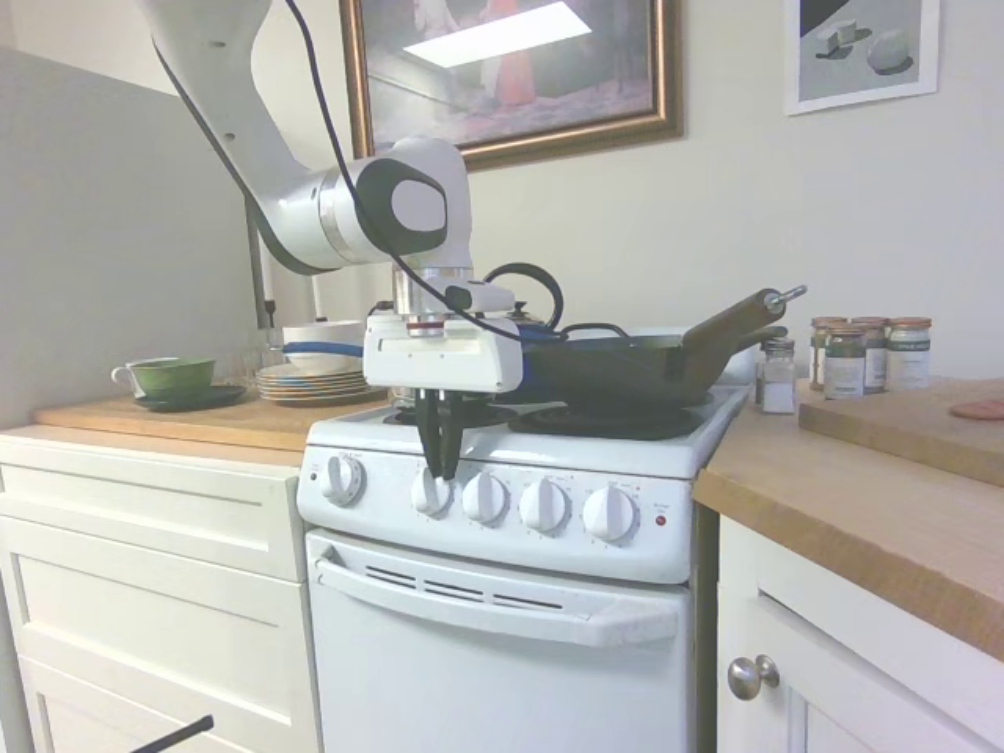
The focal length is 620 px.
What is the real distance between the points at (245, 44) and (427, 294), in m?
0.26
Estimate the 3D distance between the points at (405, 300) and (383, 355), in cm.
8.9
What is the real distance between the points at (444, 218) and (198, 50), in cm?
23.3
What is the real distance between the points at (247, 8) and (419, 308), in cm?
28.1
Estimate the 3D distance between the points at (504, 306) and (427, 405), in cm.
14.0
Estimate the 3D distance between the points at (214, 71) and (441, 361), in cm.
31.8
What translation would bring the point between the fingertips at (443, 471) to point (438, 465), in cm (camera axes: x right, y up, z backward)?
-0.4, 0.9, 1.2
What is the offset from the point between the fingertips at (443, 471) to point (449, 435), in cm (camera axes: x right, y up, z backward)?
0.8, 4.1, 1.8
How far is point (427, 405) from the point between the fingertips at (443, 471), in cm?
7.5
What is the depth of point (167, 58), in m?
0.49
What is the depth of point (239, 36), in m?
0.47
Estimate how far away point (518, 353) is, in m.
0.62
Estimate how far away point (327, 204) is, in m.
0.55
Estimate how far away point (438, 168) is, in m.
0.61
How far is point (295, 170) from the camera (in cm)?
60.3
